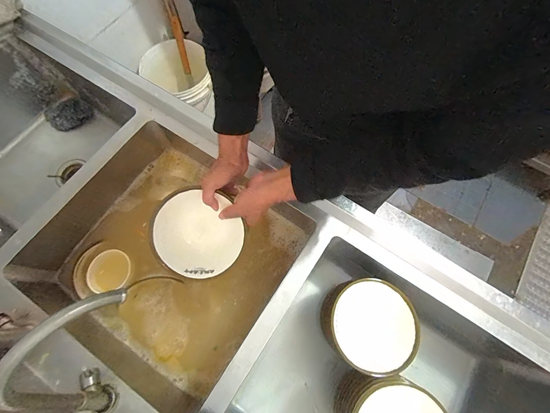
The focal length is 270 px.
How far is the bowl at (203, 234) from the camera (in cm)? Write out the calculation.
Endpoints: (152, 233), (245, 233)
True span ≈ 18.2 cm
Apparent span = 245 - 152 = 93 px
Depth = focal length · true span / apparent span = 270 · 18.2 / 93 = 52.8 cm
